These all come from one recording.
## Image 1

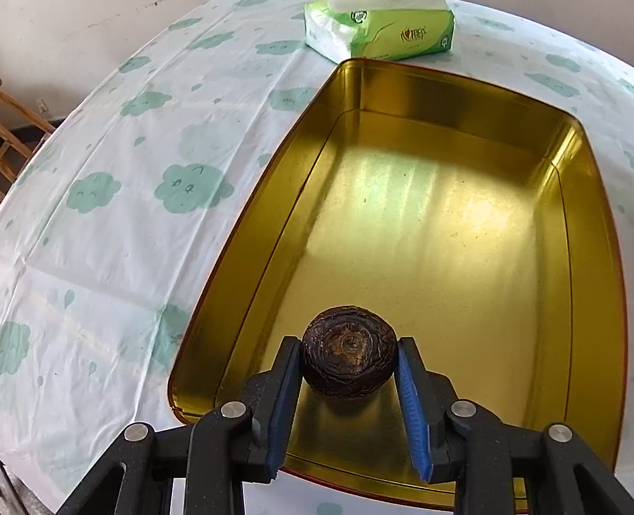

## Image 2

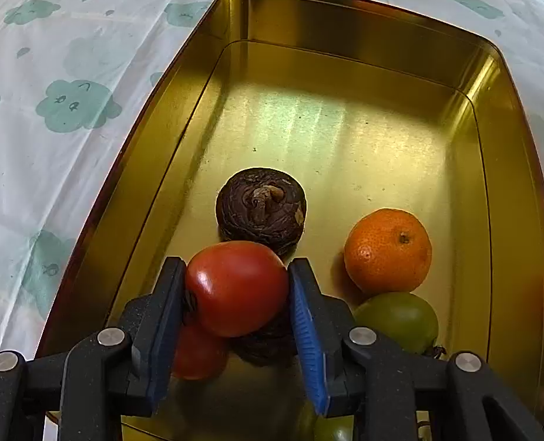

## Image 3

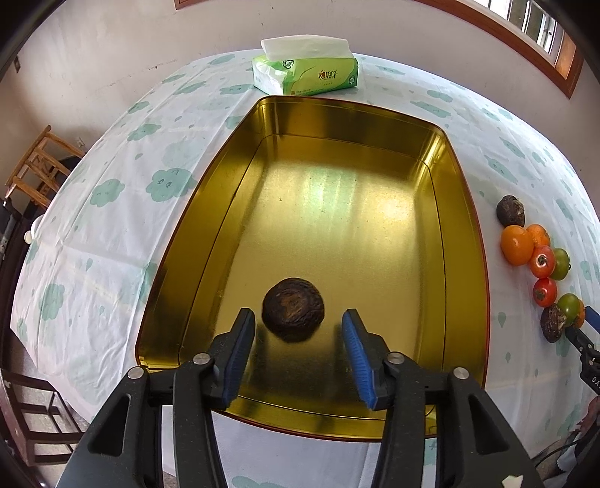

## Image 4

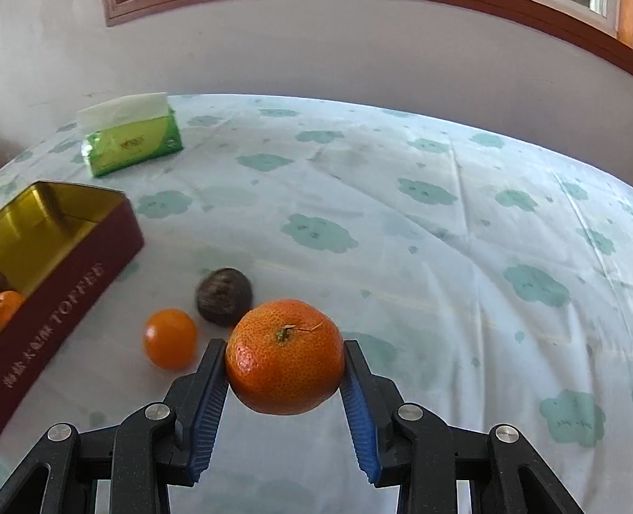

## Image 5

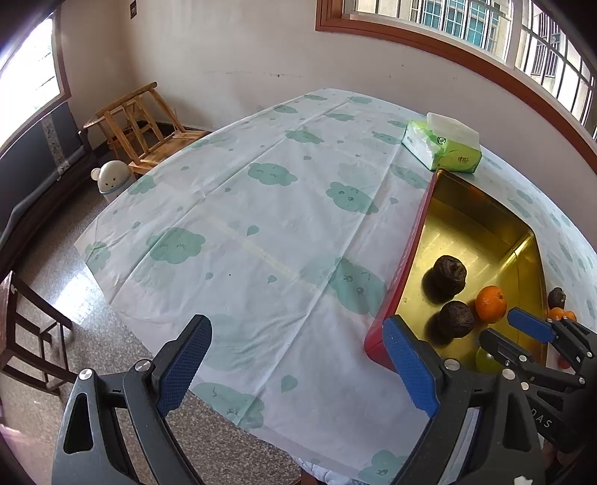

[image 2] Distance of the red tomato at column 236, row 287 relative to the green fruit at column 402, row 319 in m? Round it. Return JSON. {"value_m": 0.06}
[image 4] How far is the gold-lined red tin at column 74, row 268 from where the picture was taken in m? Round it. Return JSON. {"value_m": 0.20}
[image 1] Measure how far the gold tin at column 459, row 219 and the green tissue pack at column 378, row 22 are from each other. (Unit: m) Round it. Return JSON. {"value_m": 0.20}
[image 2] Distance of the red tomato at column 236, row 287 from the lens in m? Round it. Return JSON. {"value_m": 0.11}
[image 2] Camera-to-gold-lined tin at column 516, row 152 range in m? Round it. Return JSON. {"value_m": 0.15}
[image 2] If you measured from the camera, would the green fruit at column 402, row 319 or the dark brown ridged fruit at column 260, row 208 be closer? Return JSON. {"value": "green fruit"}
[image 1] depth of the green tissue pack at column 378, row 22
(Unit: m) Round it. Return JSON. {"value_m": 0.24}
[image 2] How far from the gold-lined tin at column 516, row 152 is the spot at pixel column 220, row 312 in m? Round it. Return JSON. {"value_m": 0.16}
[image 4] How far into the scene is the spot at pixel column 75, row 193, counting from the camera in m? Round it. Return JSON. {"value_m": 0.27}
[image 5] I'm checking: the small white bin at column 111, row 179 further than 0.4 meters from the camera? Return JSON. {"value": true}
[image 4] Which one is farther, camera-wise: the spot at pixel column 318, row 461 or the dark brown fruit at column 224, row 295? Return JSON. {"value": "dark brown fruit at column 224, row 295"}
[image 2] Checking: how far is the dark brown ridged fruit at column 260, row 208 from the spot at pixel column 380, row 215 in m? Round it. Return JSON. {"value_m": 0.05}
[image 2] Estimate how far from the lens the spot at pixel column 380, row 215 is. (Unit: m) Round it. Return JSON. {"value_m": 0.15}
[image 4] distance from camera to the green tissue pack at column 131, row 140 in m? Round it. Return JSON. {"value_m": 0.37}
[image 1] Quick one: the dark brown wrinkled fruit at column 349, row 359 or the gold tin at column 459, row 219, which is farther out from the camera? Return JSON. {"value": "gold tin"}
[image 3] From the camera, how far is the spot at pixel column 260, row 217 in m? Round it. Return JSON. {"value_m": 0.18}
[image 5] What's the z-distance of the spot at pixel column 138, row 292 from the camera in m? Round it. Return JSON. {"value_m": 0.18}
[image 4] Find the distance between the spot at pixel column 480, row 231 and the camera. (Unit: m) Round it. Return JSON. {"value_m": 0.30}
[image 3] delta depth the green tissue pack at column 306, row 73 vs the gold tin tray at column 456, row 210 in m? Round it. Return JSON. {"value_m": 0.09}
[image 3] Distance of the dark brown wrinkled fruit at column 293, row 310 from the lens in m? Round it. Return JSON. {"value_m": 0.12}
